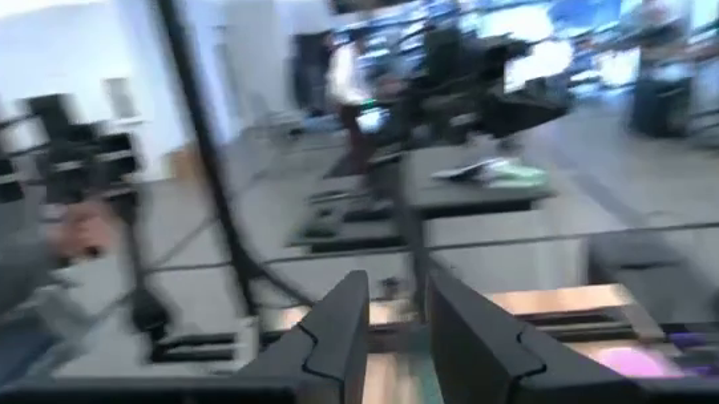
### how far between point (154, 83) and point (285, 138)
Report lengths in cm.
155.6 centimetres.

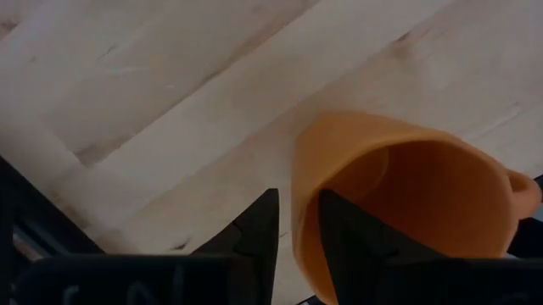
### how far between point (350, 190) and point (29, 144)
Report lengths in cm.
24.0 centimetres.

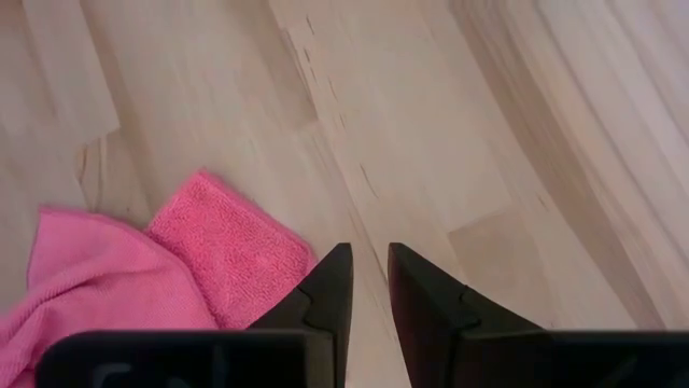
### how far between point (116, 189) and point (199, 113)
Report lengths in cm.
8.1 centimetres.

